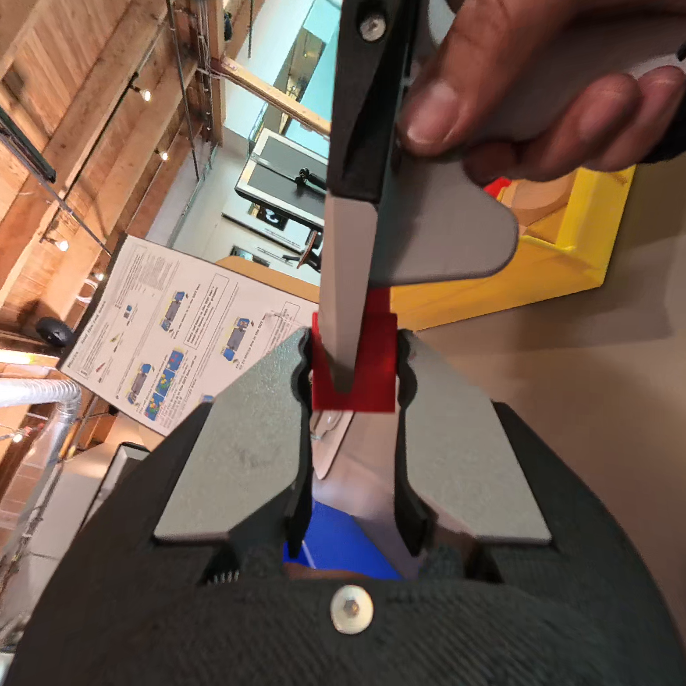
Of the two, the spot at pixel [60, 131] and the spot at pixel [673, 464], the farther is the spot at pixel [60, 131].
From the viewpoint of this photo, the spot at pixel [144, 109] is 17.2 feet away.
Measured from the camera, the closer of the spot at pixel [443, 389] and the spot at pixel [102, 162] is the spot at pixel [443, 389].
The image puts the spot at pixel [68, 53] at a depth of 11.9 feet.
